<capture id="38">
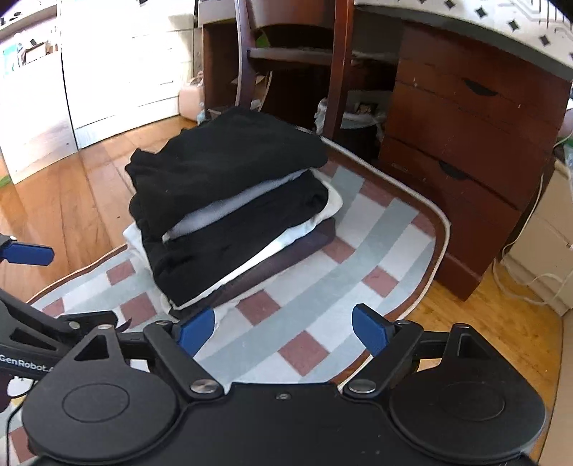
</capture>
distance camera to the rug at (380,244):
21.7 inches
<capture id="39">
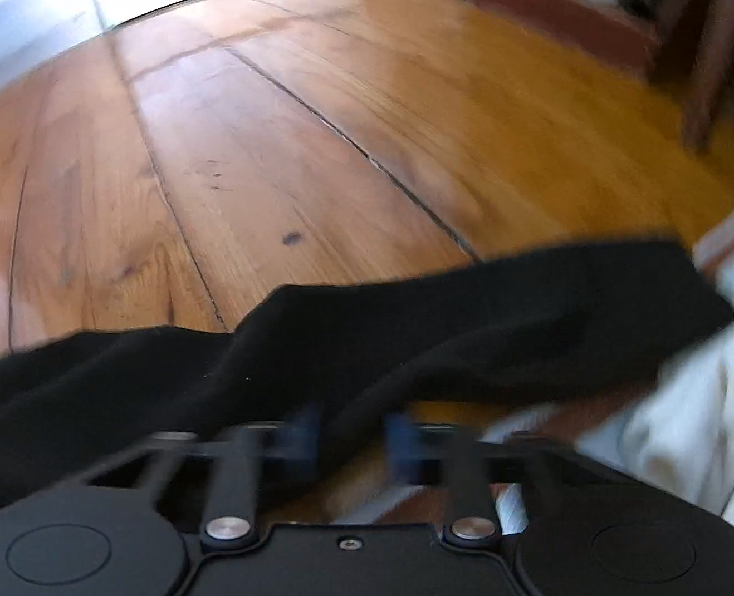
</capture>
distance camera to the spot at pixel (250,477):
2.7 inches
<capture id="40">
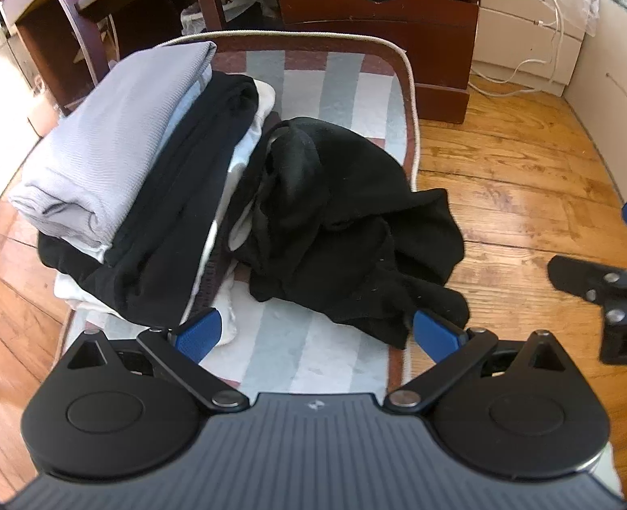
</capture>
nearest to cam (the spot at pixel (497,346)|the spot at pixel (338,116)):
The spot at pixel (497,346)
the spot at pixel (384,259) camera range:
11.3 inches
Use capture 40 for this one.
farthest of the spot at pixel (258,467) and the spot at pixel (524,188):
The spot at pixel (524,188)
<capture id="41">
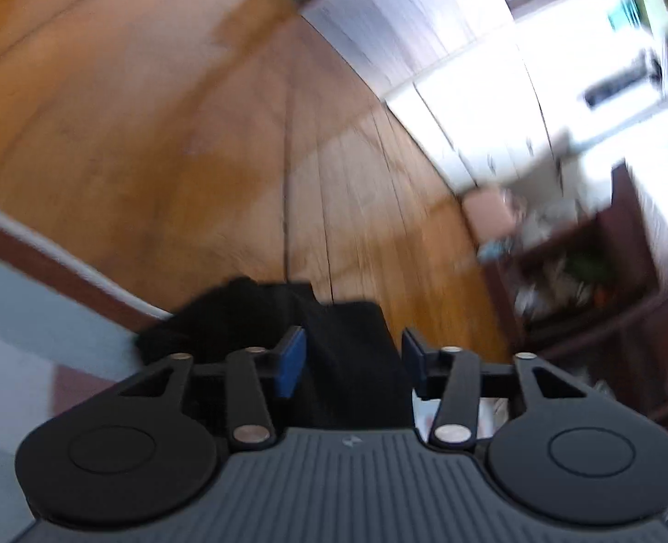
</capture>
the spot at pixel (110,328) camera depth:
6.9 inches
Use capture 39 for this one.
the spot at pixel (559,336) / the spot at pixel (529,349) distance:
0.5 inches
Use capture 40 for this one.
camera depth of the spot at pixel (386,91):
15.1 inches
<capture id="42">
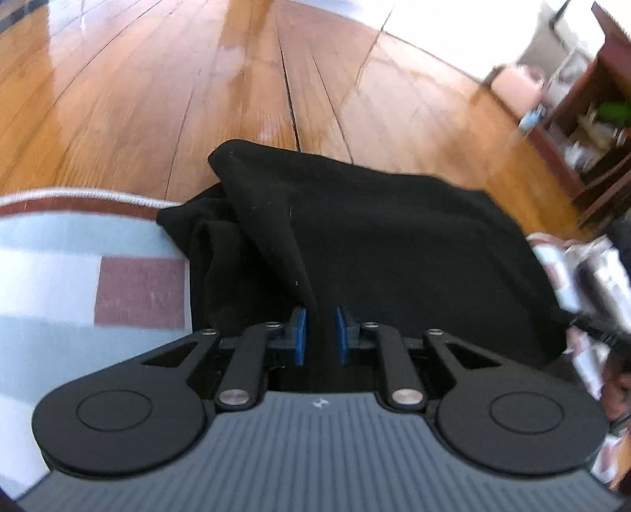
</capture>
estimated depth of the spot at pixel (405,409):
2.5 inches
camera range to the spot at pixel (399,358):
3.3 inches
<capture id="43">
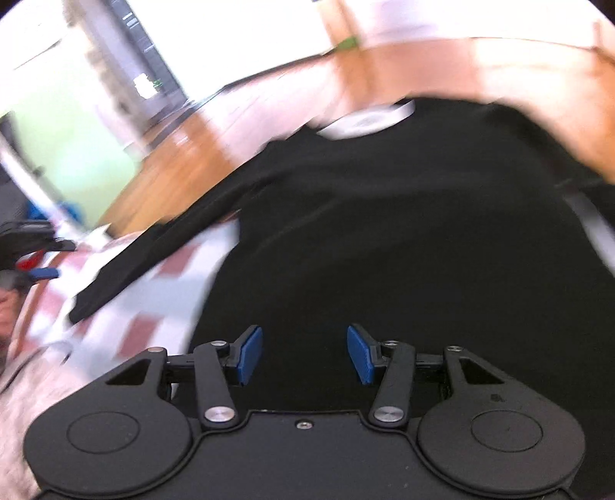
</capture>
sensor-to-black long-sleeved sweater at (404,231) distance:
9.3 inches
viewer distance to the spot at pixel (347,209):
11.2 inches
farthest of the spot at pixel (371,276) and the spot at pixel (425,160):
The spot at pixel (425,160)
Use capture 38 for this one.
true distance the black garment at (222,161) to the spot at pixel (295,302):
10.9 inches
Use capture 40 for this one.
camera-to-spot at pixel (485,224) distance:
15.9 inches
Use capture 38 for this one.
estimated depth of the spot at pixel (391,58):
19.3 inches
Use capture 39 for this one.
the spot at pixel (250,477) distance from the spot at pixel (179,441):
1.0 inches
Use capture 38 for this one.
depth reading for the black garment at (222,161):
15.5 inches
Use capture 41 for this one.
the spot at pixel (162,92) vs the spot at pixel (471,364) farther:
The spot at pixel (162,92)
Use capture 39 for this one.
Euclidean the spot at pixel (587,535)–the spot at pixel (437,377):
3.4 inches
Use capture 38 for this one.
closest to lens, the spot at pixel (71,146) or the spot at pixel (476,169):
The spot at pixel (476,169)
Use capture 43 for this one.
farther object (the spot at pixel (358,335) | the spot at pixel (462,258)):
The spot at pixel (462,258)
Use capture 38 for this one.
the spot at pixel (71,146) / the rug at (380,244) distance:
62.4 inches
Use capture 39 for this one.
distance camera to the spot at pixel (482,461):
3.1 inches
